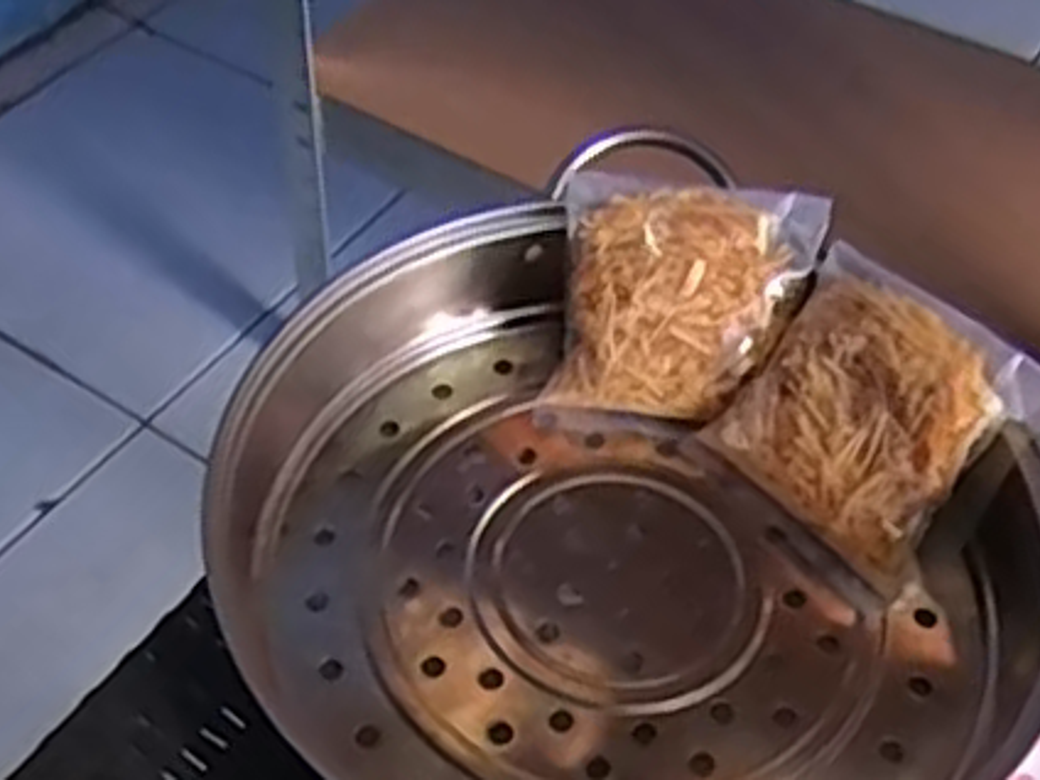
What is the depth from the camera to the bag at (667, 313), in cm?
52.0
